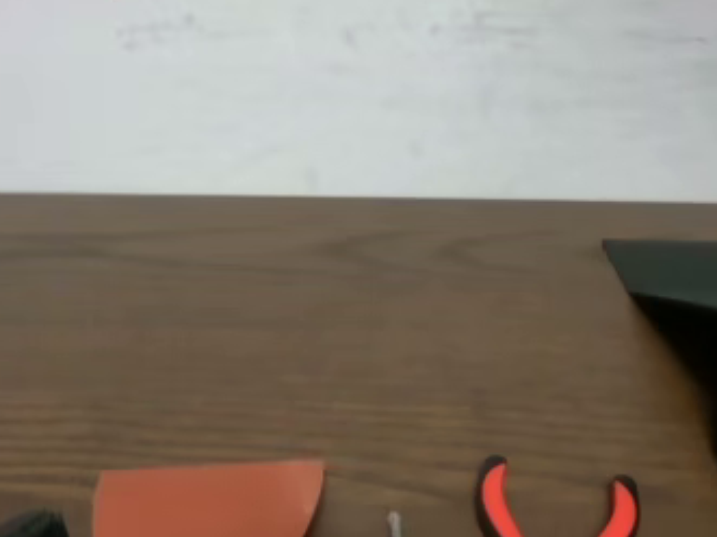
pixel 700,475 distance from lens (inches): 13
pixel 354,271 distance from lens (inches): 20
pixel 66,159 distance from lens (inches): 26
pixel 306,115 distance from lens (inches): 25
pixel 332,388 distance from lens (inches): 16
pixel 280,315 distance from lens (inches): 18
